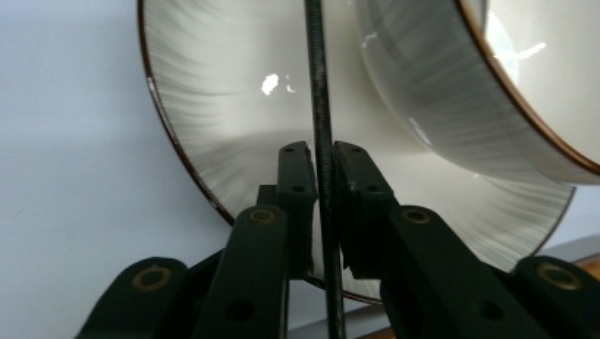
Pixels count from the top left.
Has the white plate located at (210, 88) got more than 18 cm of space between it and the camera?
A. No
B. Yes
A
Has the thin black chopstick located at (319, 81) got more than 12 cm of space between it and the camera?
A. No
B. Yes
A
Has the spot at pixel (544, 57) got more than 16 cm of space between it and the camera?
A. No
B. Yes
A
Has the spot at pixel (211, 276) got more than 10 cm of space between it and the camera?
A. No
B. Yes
A
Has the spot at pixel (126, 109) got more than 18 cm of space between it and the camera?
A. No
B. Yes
A
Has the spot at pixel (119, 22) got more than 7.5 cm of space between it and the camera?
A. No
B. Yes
B
